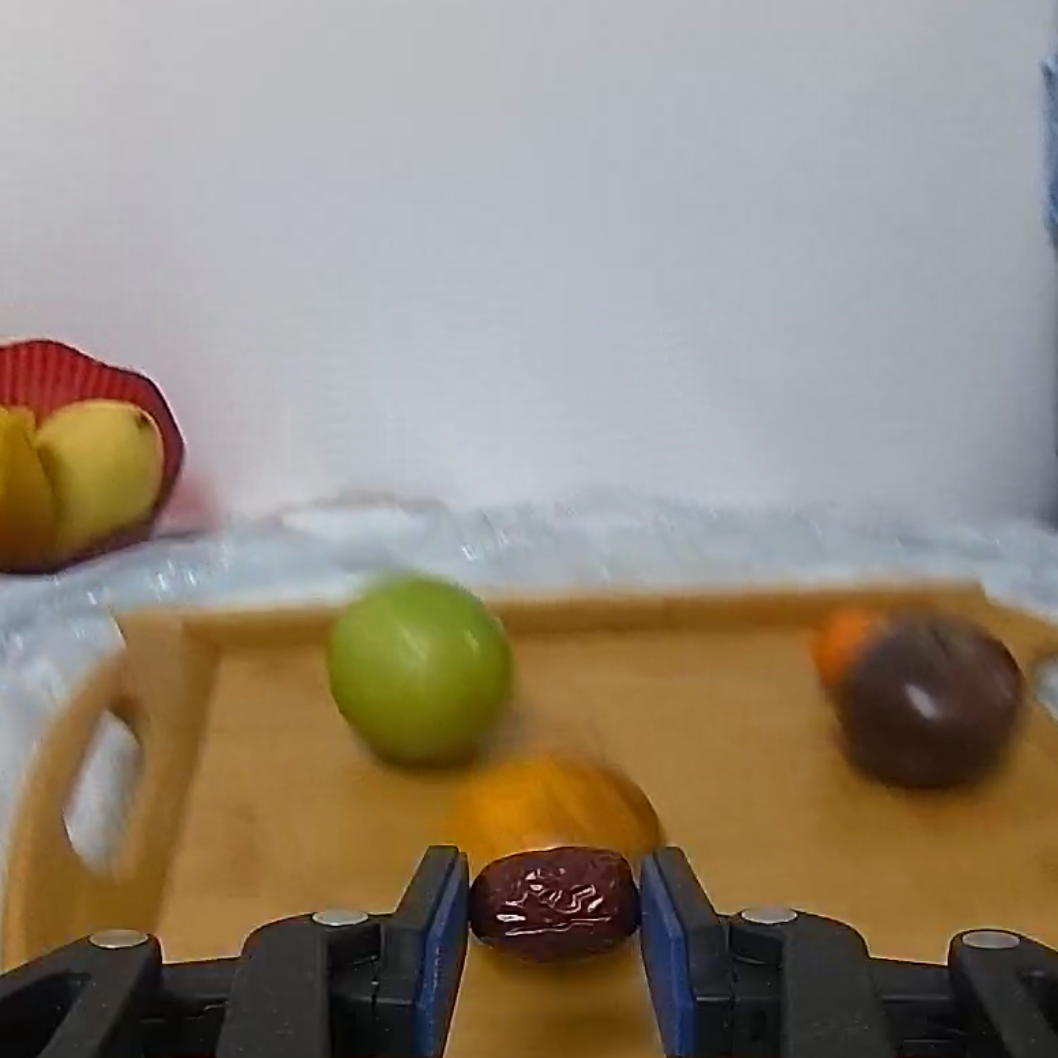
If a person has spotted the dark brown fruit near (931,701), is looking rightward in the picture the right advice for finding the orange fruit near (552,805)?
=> no
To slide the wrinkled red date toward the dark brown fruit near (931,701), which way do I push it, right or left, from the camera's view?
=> right
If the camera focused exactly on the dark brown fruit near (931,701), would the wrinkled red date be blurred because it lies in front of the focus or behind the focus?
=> in front of the focus
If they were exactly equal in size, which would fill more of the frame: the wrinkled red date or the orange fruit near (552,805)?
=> the wrinkled red date
